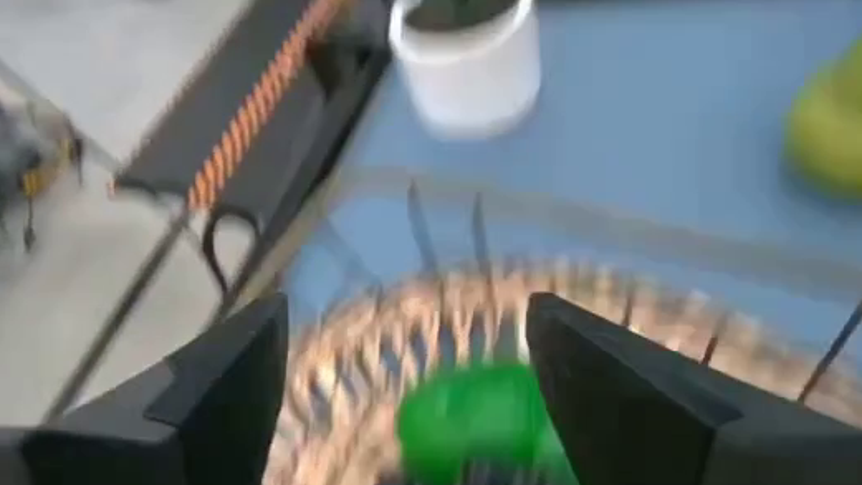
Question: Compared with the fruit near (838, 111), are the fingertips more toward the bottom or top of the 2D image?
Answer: Bottom.

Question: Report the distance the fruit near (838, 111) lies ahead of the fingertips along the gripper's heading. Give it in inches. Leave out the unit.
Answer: 5.9

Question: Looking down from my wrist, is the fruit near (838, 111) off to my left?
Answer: No.

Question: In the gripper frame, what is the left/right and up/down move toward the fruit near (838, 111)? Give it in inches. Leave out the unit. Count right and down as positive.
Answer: [8.2, -0.9]

